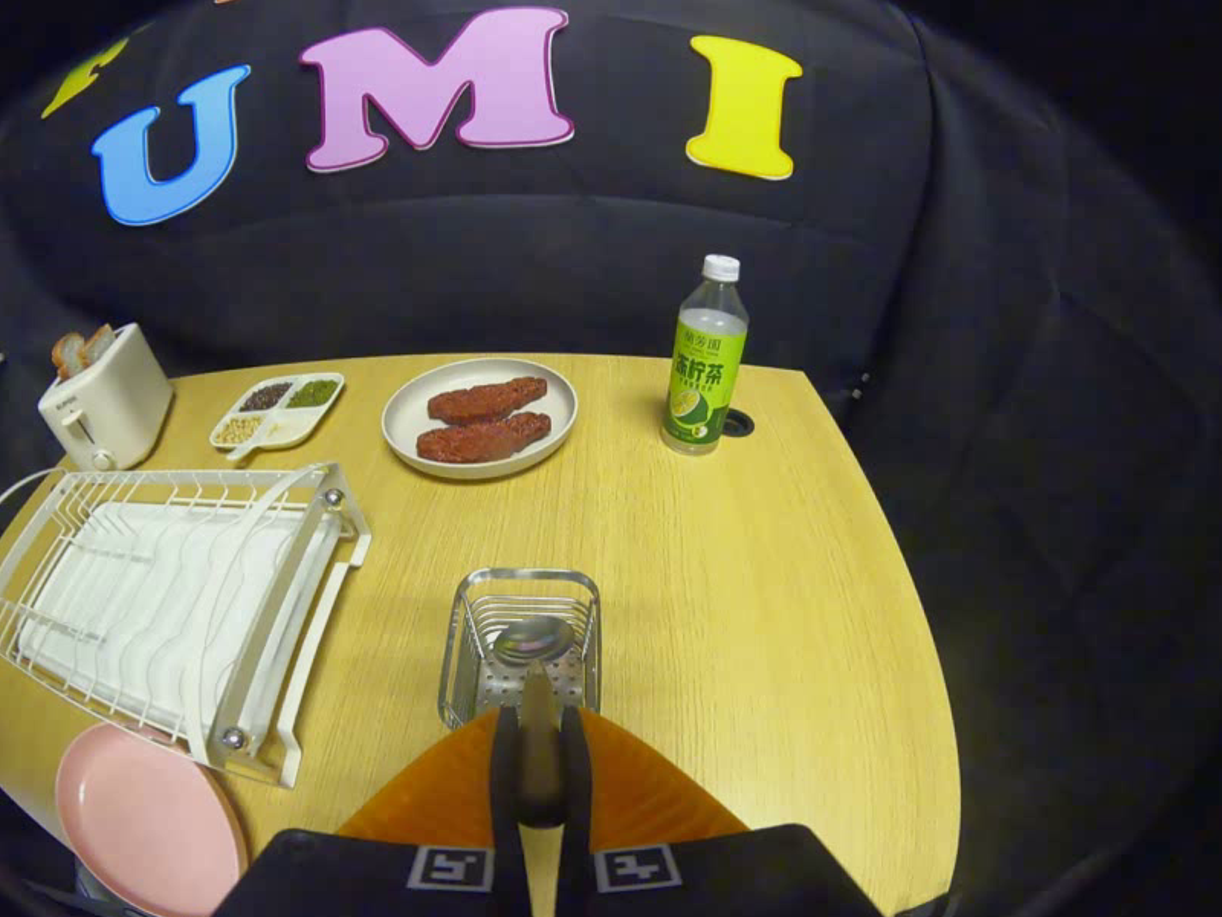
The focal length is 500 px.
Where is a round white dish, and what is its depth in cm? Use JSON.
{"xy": [417, 407], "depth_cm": 51.4}
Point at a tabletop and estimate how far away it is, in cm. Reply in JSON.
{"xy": [779, 592], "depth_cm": 34.2}
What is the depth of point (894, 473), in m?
0.697
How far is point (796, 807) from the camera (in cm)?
22.5
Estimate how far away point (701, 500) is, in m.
0.413
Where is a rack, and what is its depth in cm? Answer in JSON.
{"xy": [168, 599], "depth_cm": 33.2}
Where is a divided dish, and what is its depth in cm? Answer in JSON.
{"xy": [278, 408], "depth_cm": 52.7}
